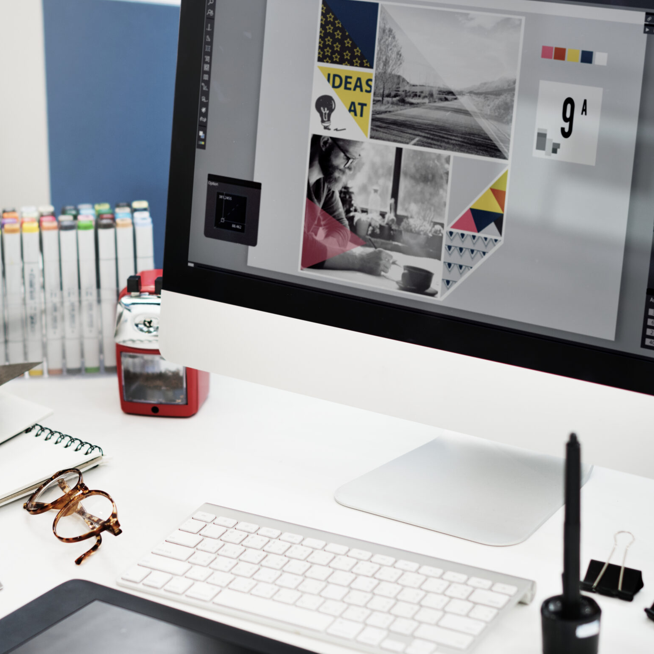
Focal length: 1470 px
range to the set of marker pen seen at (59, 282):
135.1 cm.
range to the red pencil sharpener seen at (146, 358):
127.1 cm.
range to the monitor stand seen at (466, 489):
115.2 cm.
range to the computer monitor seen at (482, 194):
108.0 cm.
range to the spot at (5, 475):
115.1 cm.
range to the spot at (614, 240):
104.4 cm.
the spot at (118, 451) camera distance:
121.3 cm.
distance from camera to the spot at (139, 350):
126.5 cm.
